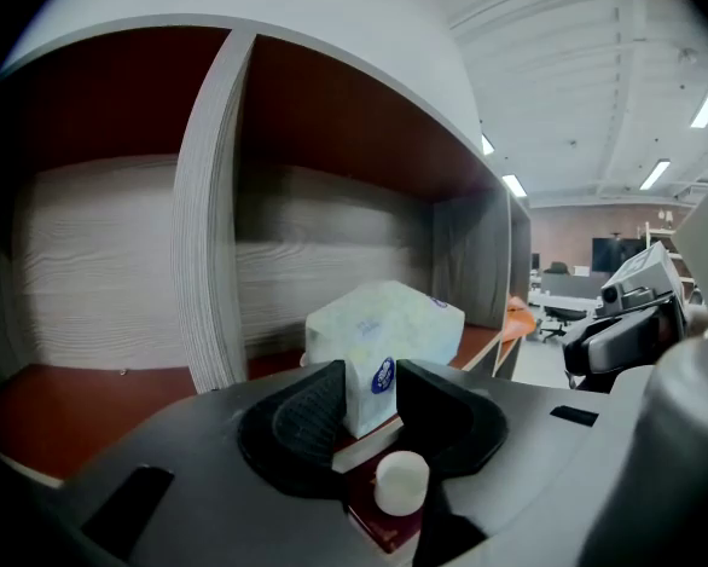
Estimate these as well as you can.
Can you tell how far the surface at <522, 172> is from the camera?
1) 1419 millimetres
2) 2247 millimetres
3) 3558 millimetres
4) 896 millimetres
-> 2
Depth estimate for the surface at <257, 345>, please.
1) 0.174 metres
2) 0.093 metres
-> 1
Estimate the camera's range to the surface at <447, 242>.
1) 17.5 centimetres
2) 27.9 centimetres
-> 2
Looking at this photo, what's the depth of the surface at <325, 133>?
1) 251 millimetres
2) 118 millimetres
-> 2
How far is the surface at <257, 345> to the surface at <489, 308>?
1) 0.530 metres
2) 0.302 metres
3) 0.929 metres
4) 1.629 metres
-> 2
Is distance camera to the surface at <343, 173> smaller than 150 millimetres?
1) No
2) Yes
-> 1
